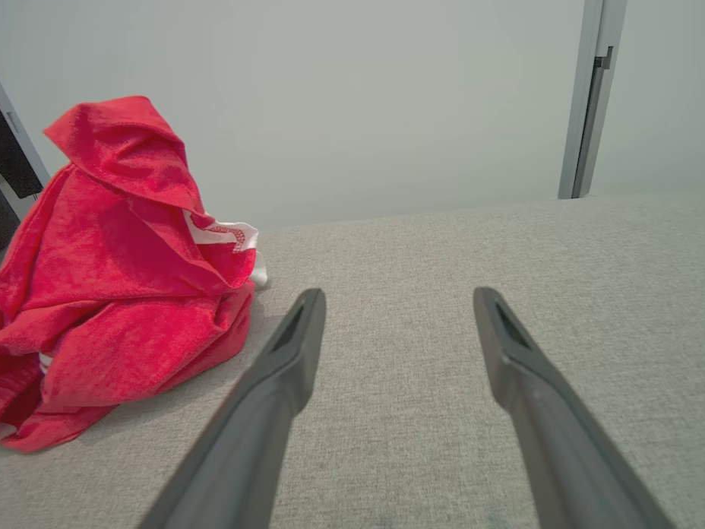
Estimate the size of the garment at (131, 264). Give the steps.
Real span ≈ 18.9 cm
Opposite edges: (46, 446), (184, 151)
Span in the image = sqrt((184 - 46)^2 + (446 - 151)^2) = 326 px
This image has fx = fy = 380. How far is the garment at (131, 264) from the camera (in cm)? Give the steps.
Distance = focal length * real span / span in the image = 380 * 18.9 / 326 = 22.0 cm
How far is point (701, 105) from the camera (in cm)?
62.6
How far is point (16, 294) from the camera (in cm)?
19.7
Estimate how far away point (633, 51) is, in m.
0.581
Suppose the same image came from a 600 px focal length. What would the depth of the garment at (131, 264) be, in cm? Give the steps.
Distance = focal length * real span / span in the image = 600 * 18.9 / 326 = 34.8 cm
